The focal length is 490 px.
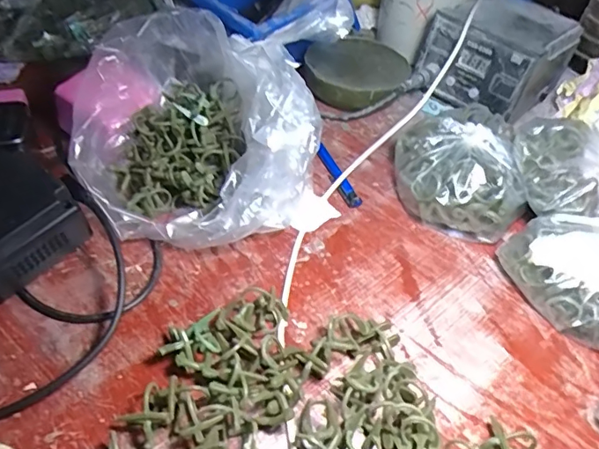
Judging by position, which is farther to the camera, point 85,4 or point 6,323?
point 85,4

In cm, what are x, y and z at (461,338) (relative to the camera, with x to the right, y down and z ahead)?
(11.4, 8.1, 35.6)

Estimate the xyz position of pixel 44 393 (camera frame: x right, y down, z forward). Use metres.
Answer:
(-0.151, 0.100, 0.290)

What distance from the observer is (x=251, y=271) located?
0.375 m

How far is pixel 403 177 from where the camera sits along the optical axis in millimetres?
428

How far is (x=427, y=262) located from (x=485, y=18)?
0.870ft

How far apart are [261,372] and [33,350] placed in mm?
146

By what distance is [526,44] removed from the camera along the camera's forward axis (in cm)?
46.7

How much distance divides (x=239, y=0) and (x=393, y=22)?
7.58 inches

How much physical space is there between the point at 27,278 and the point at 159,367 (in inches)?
4.40

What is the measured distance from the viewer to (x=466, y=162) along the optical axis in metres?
0.393

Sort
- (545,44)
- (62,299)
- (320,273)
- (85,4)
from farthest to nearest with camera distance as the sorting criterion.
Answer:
(85,4)
(545,44)
(320,273)
(62,299)

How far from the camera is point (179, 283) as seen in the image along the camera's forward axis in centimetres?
35.8

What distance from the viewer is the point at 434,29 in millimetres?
509

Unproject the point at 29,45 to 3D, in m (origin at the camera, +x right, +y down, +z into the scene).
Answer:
(-0.279, -0.185, 0.496)

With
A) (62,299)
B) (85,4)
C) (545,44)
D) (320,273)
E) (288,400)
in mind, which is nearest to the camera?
(288,400)

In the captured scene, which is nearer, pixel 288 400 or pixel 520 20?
pixel 288 400

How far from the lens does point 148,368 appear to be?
12.34 inches

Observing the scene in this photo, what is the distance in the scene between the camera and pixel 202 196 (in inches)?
15.00

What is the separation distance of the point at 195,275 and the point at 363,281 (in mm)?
127

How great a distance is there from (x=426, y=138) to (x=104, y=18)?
1.181 ft

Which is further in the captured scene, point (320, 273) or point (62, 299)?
point (320, 273)

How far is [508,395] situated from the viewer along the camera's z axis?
1.091 ft
